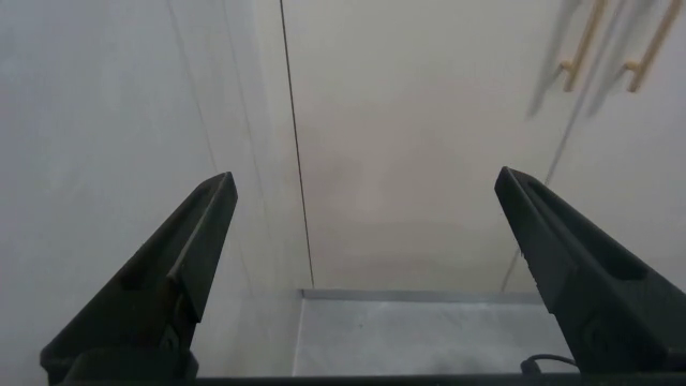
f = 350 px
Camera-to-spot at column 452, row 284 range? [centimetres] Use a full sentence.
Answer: In this image, the depth of the spot at column 452, row 284 is roughly 70.1 cm.
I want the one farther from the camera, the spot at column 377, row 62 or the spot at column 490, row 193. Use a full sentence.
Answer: For the spot at column 377, row 62 versus the spot at column 490, row 193, the deeper object is the spot at column 490, row 193.
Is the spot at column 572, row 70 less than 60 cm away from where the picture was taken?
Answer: Yes.
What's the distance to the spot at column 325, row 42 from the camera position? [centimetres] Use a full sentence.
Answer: The z-distance from the camera to the spot at column 325, row 42 is 42.1 cm.
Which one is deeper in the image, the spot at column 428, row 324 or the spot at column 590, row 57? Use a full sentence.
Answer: Of the spot at column 590, row 57 and the spot at column 428, row 324, the one farther from the camera is the spot at column 428, row 324.
